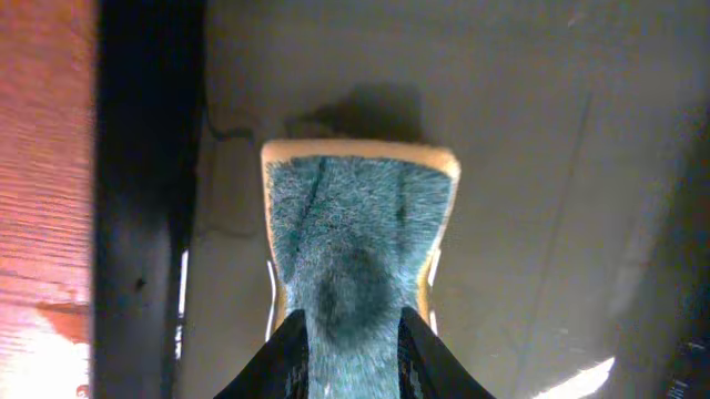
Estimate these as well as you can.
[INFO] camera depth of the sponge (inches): 3.7
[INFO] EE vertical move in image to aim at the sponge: up
